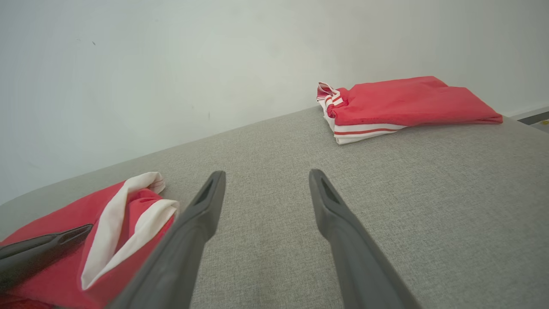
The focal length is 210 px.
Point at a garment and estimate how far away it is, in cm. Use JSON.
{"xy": [372, 110], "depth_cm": 26.6}
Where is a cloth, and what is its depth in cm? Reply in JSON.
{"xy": [126, 210], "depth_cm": 19.3}
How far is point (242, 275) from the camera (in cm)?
17.1
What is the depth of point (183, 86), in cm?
54.7
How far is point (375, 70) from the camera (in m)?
0.565
